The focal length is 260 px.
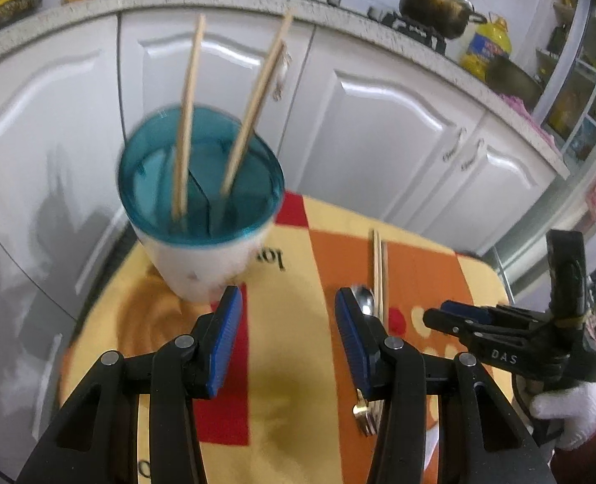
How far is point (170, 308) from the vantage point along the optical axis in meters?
0.22

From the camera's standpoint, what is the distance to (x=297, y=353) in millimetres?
227

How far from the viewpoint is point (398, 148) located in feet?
1.86

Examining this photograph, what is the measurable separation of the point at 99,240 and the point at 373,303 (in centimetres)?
73.2

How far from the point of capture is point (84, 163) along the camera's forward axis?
0.43m

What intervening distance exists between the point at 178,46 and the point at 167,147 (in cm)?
42.4

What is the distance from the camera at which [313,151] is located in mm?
604

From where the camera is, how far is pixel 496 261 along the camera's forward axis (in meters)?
0.83

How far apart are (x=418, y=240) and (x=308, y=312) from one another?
22.6 cm

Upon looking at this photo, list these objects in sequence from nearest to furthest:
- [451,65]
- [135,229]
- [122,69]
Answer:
[135,229], [451,65], [122,69]

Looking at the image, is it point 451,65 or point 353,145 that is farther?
point 353,145

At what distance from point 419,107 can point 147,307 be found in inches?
24.20

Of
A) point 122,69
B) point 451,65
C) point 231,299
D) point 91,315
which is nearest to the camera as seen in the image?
point 231,299

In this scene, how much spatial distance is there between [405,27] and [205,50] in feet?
1.97

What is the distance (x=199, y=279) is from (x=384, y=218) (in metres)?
0.69

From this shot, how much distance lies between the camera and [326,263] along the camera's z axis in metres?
0.30

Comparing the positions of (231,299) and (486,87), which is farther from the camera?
(486,87)

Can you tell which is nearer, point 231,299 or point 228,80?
point 231,299

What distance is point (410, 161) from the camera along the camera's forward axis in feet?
1.95

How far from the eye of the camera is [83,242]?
19.67 inches

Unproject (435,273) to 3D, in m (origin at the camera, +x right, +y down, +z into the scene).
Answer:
(0.204, 0.048, 0.341)

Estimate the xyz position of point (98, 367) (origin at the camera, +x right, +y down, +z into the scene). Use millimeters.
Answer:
(-64, 41, 57)

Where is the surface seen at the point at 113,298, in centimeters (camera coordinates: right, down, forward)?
(-18.1, 5.8, 20.1)
